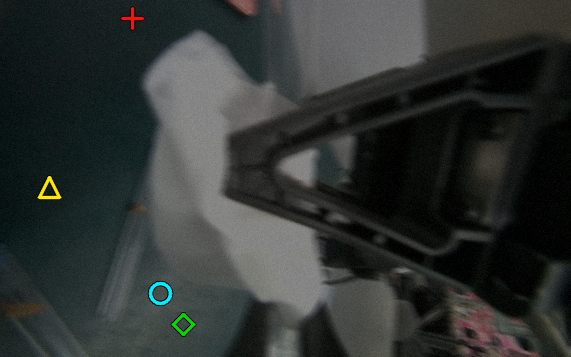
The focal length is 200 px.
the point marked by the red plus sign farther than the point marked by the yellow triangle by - 73 millimetres
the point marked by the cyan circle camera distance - 197 millimetres
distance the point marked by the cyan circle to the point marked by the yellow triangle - 125 millimetres
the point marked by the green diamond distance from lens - 208 millimetres
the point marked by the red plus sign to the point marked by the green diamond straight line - 321 millimetres
